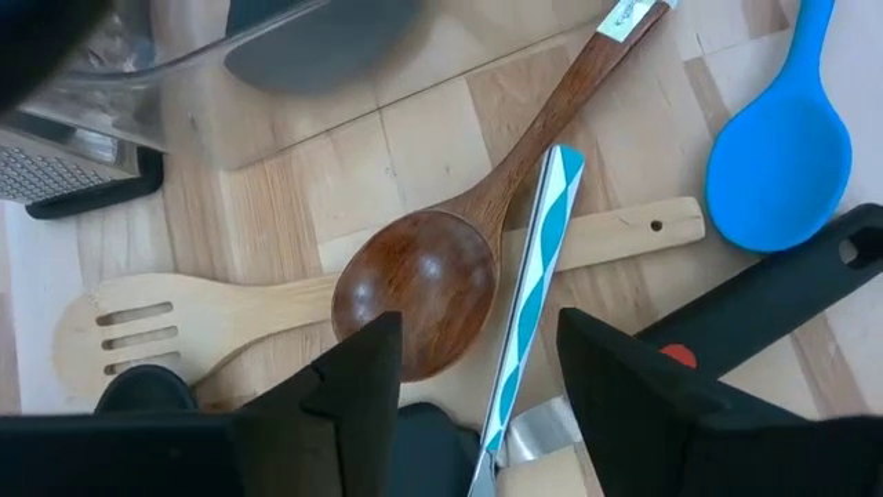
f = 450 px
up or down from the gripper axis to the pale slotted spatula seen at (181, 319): down
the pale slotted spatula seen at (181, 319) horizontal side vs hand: left
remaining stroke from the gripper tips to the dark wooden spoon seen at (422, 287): 5.0 centimetres
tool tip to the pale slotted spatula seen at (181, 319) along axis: 9.0 centimetres
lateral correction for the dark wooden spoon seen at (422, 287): left
